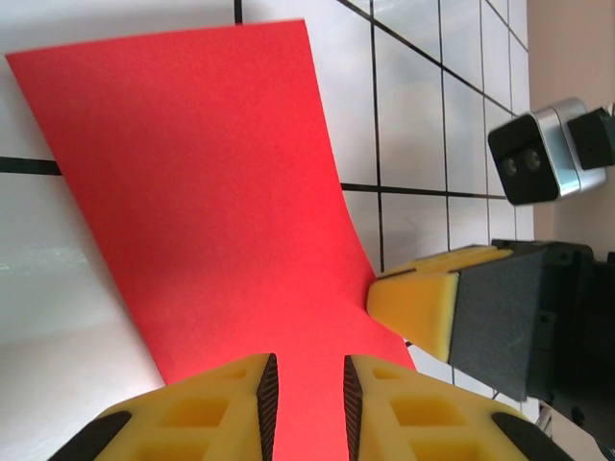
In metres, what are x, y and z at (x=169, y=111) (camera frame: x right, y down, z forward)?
(-0.043, -0.038, 0.120)

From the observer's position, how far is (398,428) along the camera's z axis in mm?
60

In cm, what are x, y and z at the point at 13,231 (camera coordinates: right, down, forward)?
(-7.5, 0.0, 9.7)

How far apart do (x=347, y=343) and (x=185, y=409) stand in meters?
0.113

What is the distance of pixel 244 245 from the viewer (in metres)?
0.140

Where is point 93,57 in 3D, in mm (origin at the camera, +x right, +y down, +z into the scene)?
(-60, -50, 107)

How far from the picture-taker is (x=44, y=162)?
4.01 inches

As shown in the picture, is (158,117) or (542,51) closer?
(158,117)

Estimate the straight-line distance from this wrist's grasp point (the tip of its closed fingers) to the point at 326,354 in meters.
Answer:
0.078

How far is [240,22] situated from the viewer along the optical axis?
15.2 cm

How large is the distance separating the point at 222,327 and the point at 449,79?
0.899 feet

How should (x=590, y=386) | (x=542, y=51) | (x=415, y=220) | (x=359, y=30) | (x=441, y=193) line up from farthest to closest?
(x=542, y=51) > (x=441, y=193) > (x=415, y=220) > (x=359, y=30) > (x=590, y=386)

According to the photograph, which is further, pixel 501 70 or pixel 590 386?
pixel 501 70

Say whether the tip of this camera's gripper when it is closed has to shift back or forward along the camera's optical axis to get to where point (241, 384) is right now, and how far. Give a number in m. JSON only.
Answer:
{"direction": "back", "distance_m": 0.020}

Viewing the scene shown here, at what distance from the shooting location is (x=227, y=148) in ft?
0.435

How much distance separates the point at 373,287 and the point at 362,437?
0.105 metres

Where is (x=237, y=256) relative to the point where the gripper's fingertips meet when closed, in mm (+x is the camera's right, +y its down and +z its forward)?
(-26, -25, 45)

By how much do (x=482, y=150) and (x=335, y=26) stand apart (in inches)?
9.01

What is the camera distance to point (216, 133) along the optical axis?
130 mm

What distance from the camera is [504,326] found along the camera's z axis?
0.145 m

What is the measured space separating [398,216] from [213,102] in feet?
0.488

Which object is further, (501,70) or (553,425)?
(553,425)

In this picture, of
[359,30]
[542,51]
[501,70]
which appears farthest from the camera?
[542,51]

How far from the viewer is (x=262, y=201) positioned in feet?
0.467

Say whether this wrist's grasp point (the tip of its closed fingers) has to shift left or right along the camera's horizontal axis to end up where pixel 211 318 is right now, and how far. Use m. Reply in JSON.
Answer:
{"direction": "left", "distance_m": 0.035}

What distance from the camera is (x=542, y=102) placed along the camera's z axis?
54.7cm

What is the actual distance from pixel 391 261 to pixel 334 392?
91 mm
